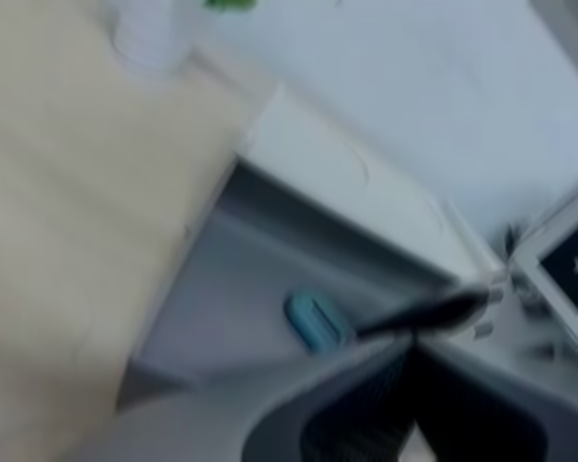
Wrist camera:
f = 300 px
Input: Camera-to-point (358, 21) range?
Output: 25.0 in
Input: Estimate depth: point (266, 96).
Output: 20.9 in
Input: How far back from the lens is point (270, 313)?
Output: 7.9 in
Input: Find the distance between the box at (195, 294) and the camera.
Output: 7.2 in
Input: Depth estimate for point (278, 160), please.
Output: 7.8 in
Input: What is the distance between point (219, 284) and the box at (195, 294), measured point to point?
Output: 0.7 in
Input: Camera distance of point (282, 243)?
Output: 9.7 in
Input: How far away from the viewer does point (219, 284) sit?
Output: 7.7 in
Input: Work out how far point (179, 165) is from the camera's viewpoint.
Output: 10.7 in
